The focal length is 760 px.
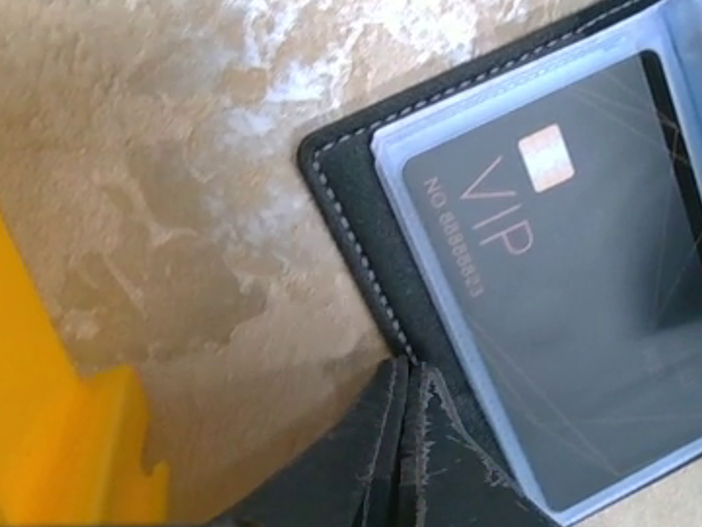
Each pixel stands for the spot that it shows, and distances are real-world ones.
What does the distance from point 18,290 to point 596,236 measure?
104mm

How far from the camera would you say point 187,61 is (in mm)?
135

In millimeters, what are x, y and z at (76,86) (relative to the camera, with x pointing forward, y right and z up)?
(133, -46, 30)

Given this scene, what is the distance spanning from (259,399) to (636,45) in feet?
0.33

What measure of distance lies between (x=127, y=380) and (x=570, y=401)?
87mm

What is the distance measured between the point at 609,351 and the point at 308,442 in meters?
0.07

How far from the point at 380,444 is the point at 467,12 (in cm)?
8.2

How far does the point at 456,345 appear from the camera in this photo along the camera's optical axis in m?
0.15

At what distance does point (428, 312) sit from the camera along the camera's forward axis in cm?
14.6

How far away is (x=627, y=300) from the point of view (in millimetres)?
150

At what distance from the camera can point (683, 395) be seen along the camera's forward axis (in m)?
0.16

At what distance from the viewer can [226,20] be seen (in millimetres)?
134

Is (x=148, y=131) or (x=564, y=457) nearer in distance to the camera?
(x=148, y=131)

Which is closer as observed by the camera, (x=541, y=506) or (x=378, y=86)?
(x=378, y=86)

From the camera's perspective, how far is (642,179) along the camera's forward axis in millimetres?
144

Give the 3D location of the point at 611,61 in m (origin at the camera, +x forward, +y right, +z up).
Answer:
(0.138, 0.049, 0.038)

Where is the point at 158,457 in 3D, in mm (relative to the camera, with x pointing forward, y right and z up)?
(152, -37, -37)

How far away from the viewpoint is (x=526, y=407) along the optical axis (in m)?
0.15

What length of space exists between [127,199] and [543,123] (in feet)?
0.25

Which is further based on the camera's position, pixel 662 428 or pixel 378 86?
pixel 662 428

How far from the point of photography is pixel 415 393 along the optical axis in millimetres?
124
